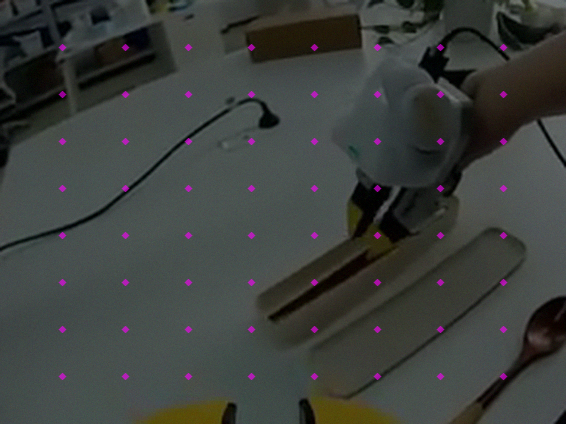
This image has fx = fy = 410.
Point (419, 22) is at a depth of 89 centimetres.
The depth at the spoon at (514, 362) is 27 centimetres.
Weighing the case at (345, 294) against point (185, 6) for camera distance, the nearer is the case at (345, 294).
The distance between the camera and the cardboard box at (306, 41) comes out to 101 centimetres.
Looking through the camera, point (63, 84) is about 479 centimetres away.
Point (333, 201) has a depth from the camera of 50 centimetres.
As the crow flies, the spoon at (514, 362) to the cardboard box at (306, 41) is 93 centimetres.
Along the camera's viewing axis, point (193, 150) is 69 centimetres out.
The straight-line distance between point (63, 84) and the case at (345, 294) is 564 centimetres.
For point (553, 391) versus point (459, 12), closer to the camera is point (553, 391).
